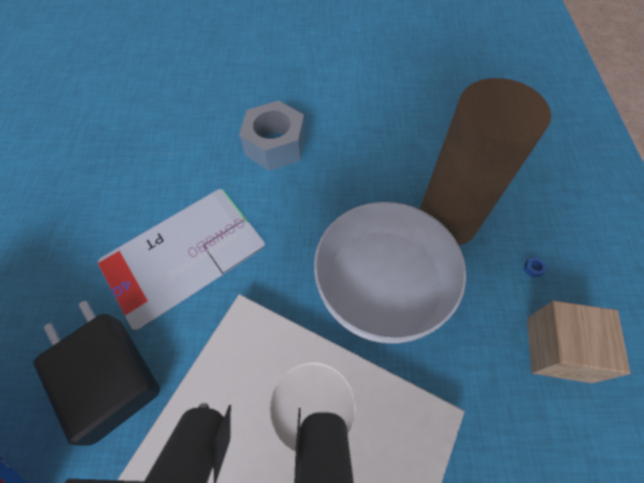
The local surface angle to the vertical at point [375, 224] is 22°.
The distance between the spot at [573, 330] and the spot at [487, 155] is 9 centimetres.
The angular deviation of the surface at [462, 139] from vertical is 0°.
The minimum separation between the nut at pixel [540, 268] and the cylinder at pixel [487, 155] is 3 centimetres.
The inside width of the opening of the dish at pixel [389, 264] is 7 centimetres.
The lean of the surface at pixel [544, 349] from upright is 0°.
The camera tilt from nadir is 28°.
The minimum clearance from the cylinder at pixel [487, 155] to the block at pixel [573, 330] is 5 centimetres.
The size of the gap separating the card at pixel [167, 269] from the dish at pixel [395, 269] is 4 centimetres.
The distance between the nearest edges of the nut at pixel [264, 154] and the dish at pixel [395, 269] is 7 centimetres.
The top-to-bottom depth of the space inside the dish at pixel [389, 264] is 2 centimetres.
